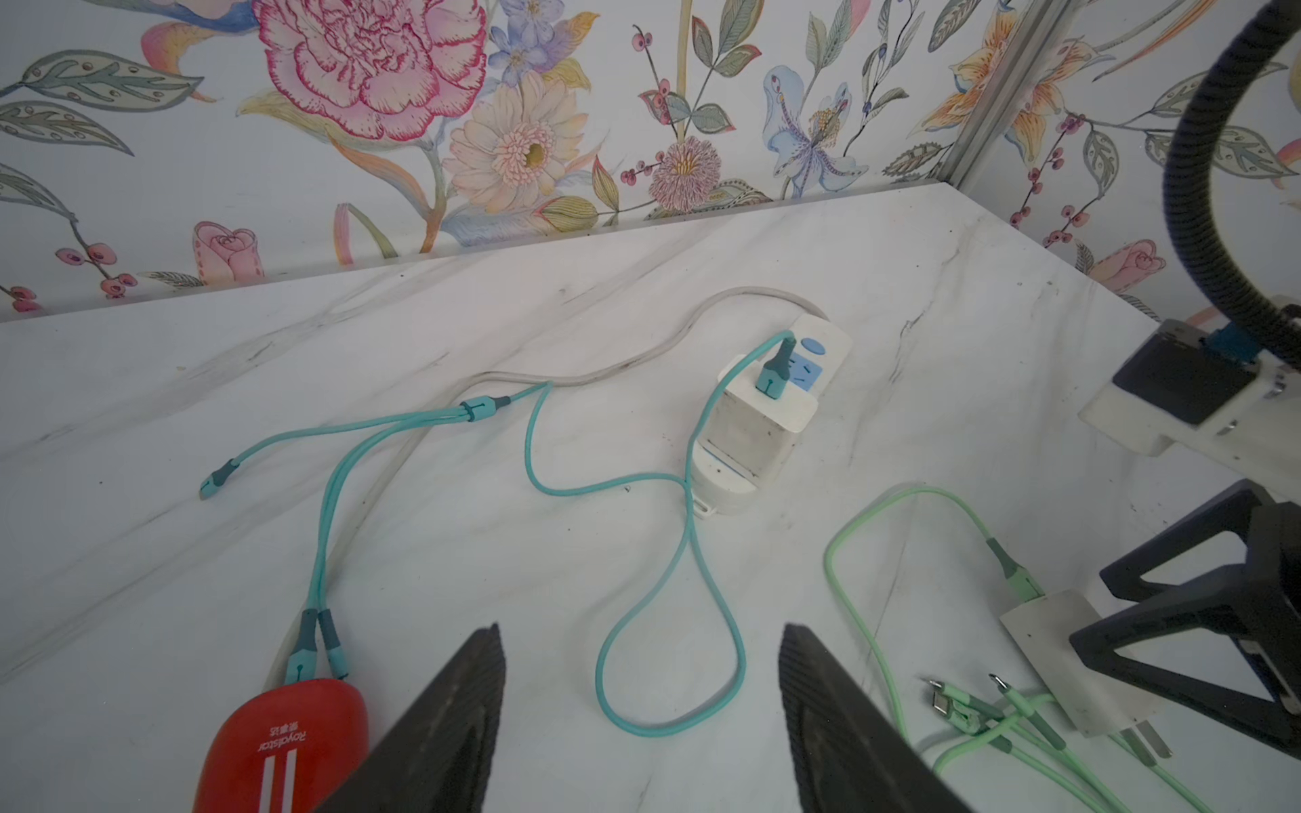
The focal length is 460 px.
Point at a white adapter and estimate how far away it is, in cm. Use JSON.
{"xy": [747, 442], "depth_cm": 26.4}
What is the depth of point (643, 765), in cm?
21.5
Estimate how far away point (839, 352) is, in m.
0.37
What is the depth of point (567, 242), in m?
0.47
